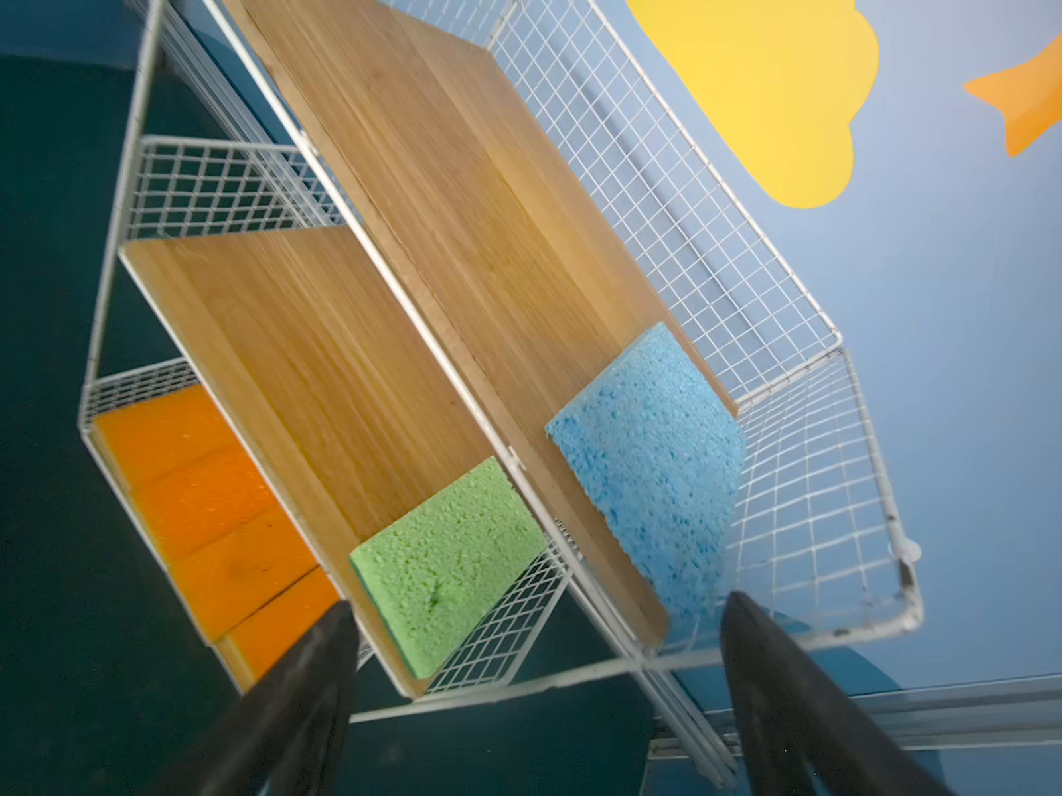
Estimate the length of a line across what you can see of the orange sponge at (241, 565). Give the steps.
Physical size ≈ 6.7 cm
Opposite edges: (224, 535), (263, 604)
Size in the image = sqrt((263 - 224)^2 + (604 - 535)^2) = 79 px
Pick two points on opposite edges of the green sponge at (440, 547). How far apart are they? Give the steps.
Physical size ≈ 7.0 cm
Opposite edges: (414, 508), (485, 613)
Size in the image = sqrt((485 - 414)^2 + (613 - 508)^2) = 127 px
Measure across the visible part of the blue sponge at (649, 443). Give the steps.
Physical size ≈ 7.4 cm
Opposite edges: (600, 375), (723, 545)
Size in the image = sqrt((723 - 600)^2 + (545 - 375)^2) = 210 px
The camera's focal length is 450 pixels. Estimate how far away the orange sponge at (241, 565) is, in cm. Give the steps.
Depth = focal length * physical size / size in the image = 450 * 6.7 / 79 = 38.2 cm
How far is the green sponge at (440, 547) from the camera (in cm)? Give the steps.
Depth = focal length * physical size / size in the image = 450 * 7.0 / 127 = 24.8 cm
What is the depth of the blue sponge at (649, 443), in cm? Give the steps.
Depth = focal length * physical size / size in the image = 450 * 7.4 / 210 = 15.9 cm
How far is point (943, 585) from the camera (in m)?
0.423
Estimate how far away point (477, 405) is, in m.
0.153
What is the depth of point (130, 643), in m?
0.354
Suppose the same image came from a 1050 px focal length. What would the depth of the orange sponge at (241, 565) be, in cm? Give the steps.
Depth = focal length * physical size / size in the image = 1050 * 6.7 / 79 = 89.1 cm
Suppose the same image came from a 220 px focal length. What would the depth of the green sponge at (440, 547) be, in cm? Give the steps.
Depth = focal length * physical size / size in the image = 220 * 7.0 / 127 = 12.1 cm
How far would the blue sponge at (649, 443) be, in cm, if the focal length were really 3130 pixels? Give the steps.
Depth = focal length * physical size / size in the image = 3130 * 7.4 / 210 = 110.3 cm
